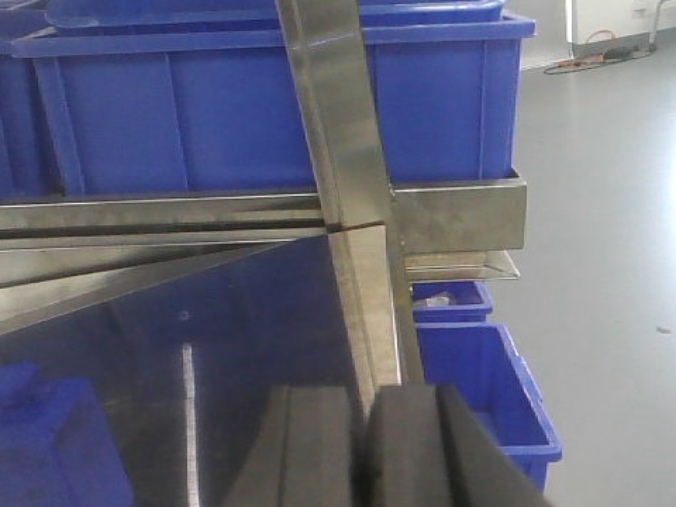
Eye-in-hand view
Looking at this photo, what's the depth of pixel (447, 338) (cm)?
122.6 cm.
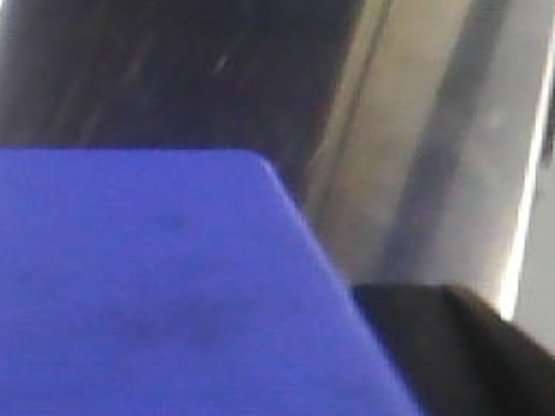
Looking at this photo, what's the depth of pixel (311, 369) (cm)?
8.1 cm.
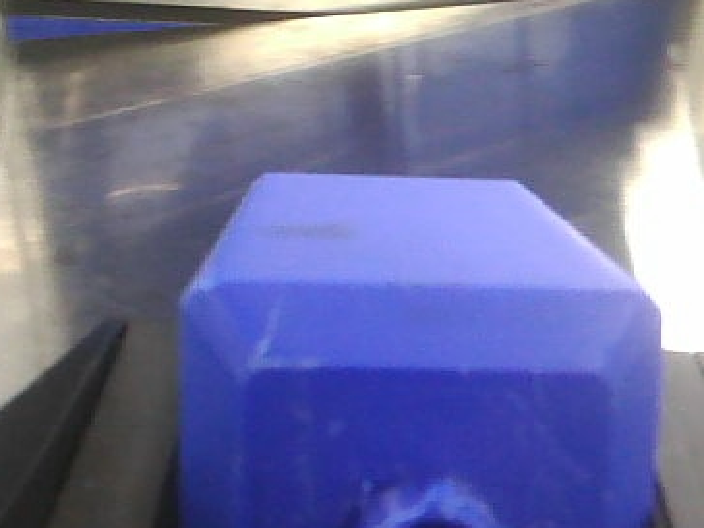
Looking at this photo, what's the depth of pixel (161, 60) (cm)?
64.0 cm.
